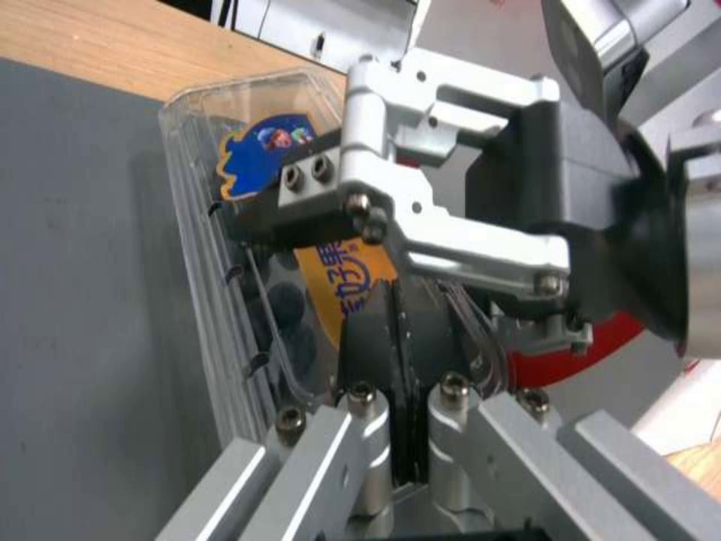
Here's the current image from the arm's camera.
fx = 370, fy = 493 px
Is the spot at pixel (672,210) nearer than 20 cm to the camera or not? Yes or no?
yes
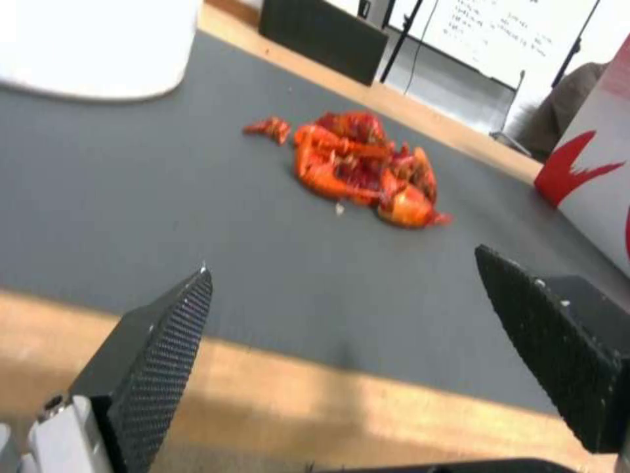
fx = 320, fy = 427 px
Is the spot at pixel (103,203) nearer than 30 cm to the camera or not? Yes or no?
yes
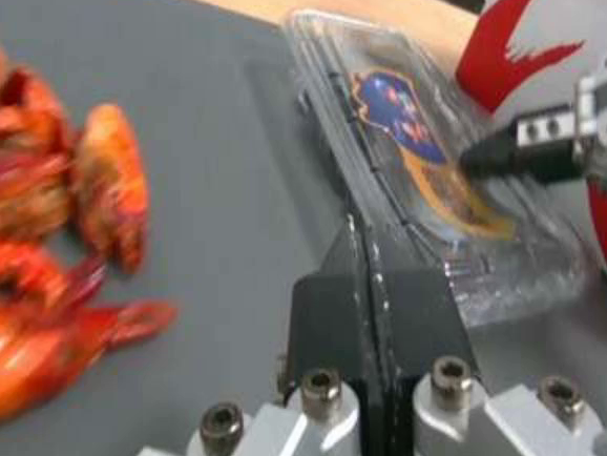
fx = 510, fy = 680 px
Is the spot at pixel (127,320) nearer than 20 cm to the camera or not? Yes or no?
yes
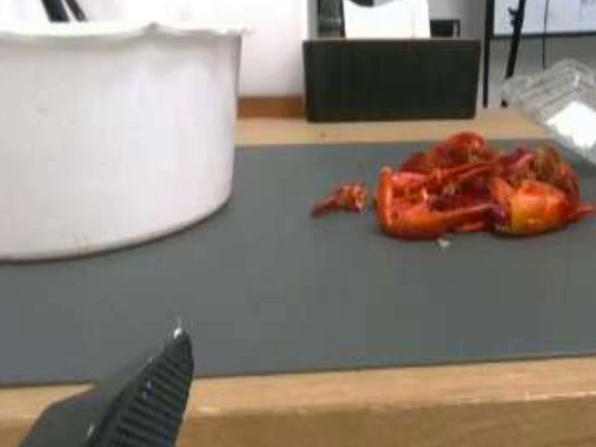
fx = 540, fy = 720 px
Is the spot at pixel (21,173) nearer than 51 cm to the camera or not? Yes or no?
yes
